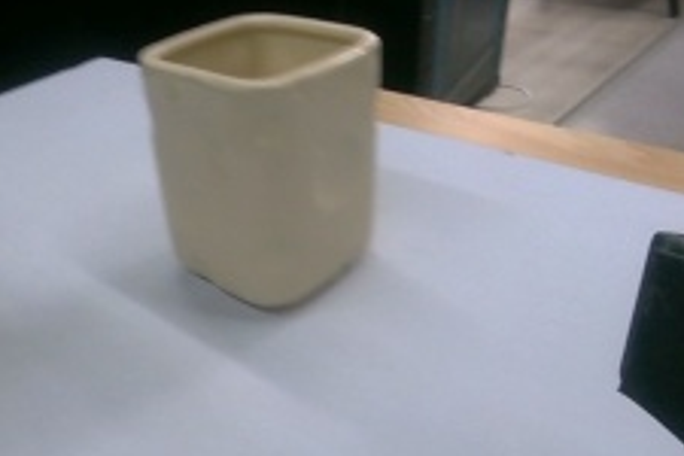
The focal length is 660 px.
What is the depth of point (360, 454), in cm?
23.5
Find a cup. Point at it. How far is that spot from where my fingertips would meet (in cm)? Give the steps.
Where the fingertips would meet: at (300, 311), depth ≈ 11.2 cm
Cup: at (266, 150), depth ≈ 25.0 cm
Ahead = object depth − fingertip depth = 25.0 − 11.2 = 13.8 cm
Right of the fingertips ≈ -0.2 cm
Down from the fingertips ≈ -5.3 cm
Total distance = √(ahead² + right² + down²) = √(13.8² + (-0.2)² + (-5.3)²) = 14.8 cm
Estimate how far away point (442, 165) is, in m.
0.406
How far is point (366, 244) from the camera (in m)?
0.318
